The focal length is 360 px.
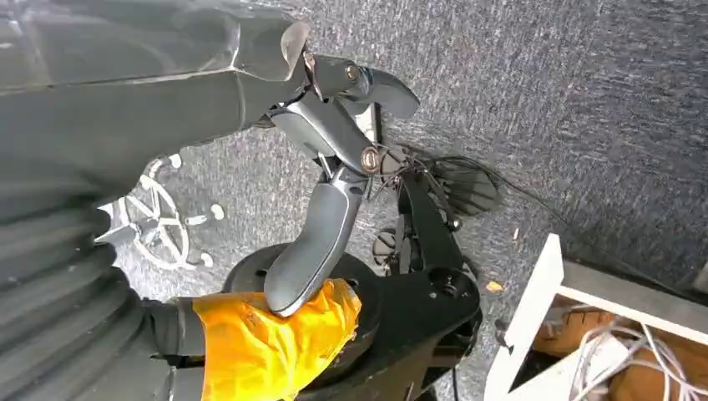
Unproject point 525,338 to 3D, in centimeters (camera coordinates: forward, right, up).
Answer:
(61.7, 28.7, -23.7)

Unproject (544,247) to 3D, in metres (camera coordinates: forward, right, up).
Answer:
(0.664, 0.344, -0.085)

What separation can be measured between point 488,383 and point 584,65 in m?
0.660

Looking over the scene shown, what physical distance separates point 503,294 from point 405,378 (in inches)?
20.38

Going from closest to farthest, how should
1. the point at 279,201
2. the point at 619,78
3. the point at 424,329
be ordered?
the point at 424,329 < the point at 619,78 < the point at 279,201

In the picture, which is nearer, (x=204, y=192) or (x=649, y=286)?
(x=649, y=286)

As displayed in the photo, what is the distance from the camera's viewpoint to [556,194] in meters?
0.625

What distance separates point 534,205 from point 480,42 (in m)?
0.302

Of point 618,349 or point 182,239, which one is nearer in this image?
point 618,349

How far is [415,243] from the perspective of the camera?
436 mm

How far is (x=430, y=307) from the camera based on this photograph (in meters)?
0.317

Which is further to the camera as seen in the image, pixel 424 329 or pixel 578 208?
pixel 578 208

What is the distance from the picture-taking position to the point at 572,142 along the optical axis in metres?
0.587

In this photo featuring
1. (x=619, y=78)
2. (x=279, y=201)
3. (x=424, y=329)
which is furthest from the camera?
(x=279, y=201)

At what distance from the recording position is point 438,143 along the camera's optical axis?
689 mm

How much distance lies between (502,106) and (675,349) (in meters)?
0.479

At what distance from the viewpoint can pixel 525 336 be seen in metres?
0.620

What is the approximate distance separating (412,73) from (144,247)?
41.65 inches

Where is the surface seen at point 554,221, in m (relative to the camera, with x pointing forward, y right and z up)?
(0.643, 0.351, -0.035)

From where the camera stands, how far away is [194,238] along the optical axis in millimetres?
1137

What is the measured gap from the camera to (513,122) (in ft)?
2.025

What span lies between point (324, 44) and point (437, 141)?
11.93 inches

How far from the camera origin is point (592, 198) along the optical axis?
23.68 inches
